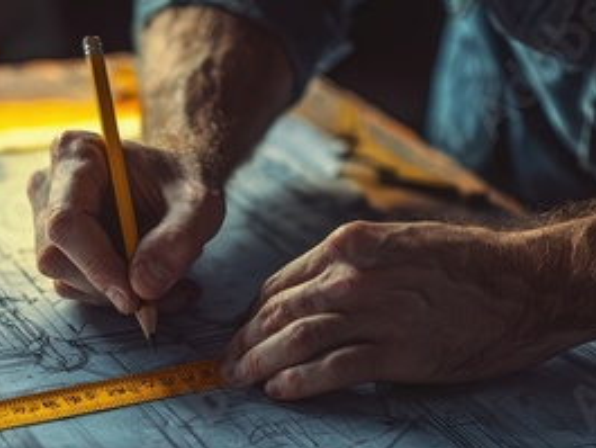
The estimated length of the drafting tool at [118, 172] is 18.1 cm.
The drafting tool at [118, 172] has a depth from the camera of 118.8 cm.
